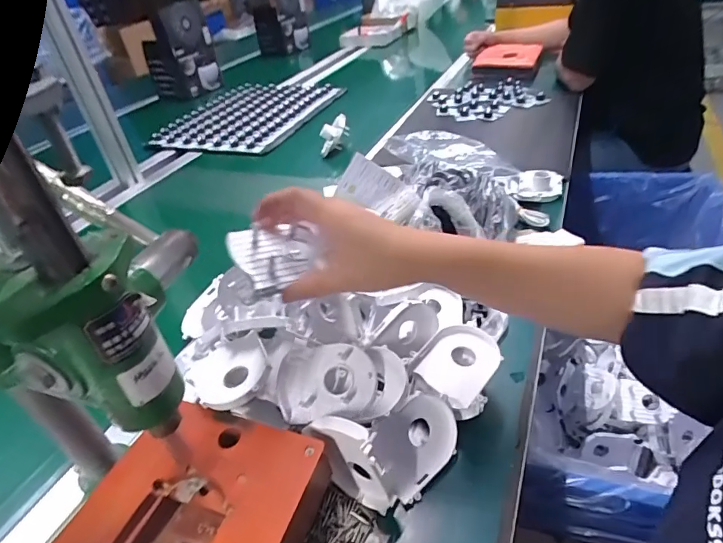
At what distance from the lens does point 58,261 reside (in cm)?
19.7

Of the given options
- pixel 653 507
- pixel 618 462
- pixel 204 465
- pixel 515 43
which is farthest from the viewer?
pixel 515 43

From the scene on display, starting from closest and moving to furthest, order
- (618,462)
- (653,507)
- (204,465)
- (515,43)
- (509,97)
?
1. (204,465)
2. (653,507)
3. (618,462)
4. (509,97)
5. (515,43)

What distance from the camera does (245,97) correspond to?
1.24 metres

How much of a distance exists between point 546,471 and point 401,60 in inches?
62.70

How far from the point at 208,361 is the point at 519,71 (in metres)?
1.00

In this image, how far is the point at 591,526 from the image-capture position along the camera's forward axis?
0.51 m

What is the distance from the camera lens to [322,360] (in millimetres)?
389

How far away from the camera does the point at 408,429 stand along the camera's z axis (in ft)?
1.27

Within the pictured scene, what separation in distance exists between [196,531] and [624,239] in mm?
1132

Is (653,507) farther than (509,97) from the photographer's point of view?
No

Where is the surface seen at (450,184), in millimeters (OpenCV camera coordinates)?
(118, -115, 596)

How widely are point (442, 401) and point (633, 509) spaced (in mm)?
291

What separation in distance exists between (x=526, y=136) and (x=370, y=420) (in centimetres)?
88.3

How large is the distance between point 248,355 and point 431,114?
781 millimetres

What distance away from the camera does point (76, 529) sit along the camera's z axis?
1.017ft

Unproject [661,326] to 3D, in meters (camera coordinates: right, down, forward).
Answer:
(0.209, 0.038, 0.314)

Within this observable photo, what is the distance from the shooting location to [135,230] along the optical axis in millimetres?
296

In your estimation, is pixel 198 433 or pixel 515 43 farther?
pixel 515 43

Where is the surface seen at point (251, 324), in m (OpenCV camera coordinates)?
(-0.100, 0.048, 0.408)

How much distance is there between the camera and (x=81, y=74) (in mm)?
764

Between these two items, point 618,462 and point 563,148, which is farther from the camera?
point 563,148

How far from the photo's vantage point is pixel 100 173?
0.87 metres
